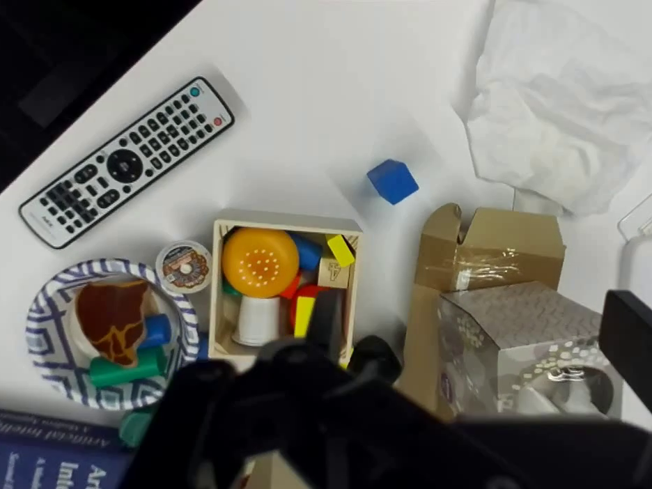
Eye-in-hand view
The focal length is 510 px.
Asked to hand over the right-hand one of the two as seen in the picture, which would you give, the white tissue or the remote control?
The white tissue

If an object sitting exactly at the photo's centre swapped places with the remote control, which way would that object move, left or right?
Left

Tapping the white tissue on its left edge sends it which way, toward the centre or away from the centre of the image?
Away from the centre

